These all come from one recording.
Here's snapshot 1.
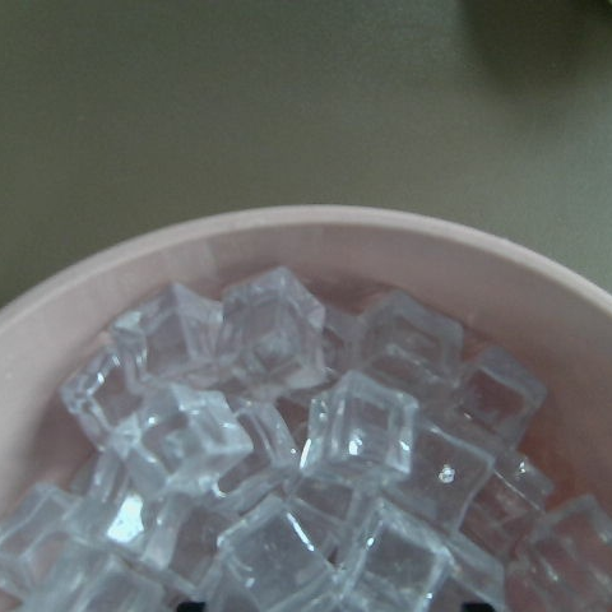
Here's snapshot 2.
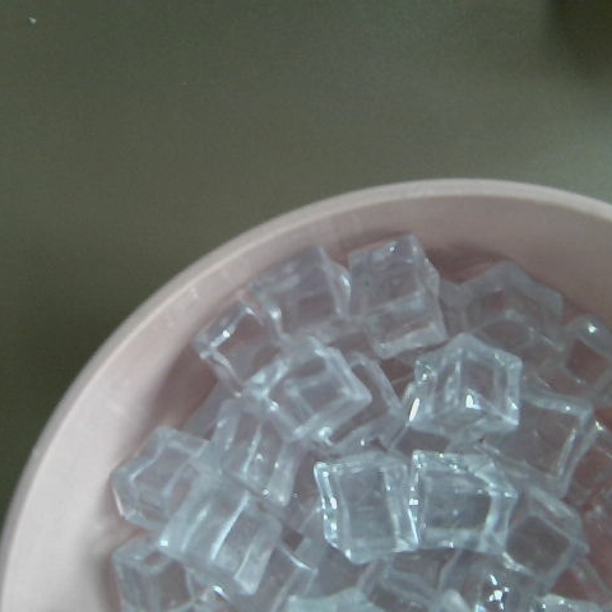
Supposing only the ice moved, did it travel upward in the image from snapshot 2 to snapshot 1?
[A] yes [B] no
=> B
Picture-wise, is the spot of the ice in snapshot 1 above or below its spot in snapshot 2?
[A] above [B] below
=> B
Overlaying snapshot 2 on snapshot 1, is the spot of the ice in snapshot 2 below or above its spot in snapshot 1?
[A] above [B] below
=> A
